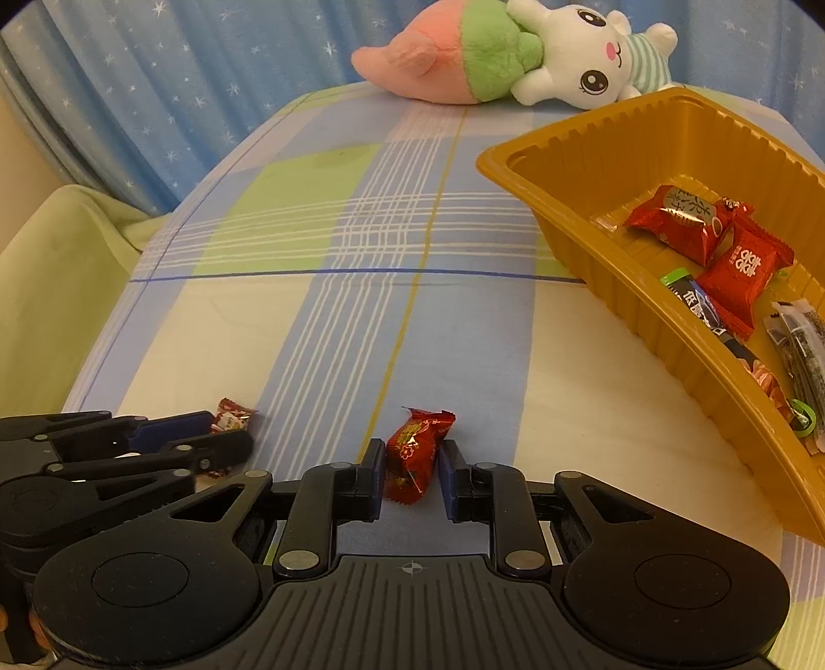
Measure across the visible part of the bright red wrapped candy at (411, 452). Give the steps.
Real span: about 3.7 cm
Edges: (392, 501), (428, 411)
Span in pixels = sqrt((428 - 392)^2 + (501 - 411)^2) = 97 px
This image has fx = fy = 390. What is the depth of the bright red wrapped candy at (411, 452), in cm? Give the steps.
Distance = focal length * real span / span in pixels = 390 * 3.7 / 97 = 14.9 cm
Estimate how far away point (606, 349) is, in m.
0.177
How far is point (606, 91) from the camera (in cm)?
27.2
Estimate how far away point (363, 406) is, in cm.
19.6
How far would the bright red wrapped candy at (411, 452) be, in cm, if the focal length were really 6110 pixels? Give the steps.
Distance = focal length * real span / span in pixels = 6110 * 3.7 / 97 = 233.1 cm
